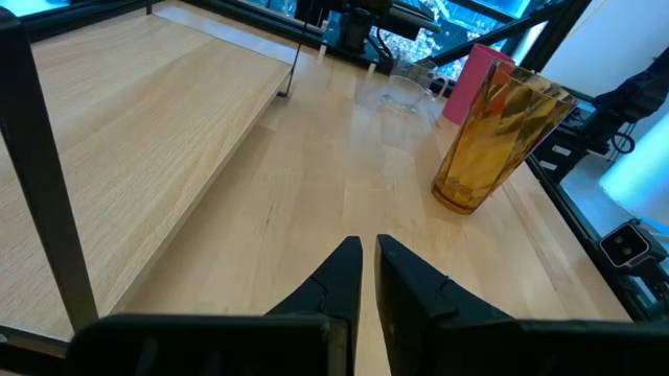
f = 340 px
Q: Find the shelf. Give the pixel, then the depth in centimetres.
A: (137, 137), 25.3 cm
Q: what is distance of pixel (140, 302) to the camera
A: about 21.1 cm
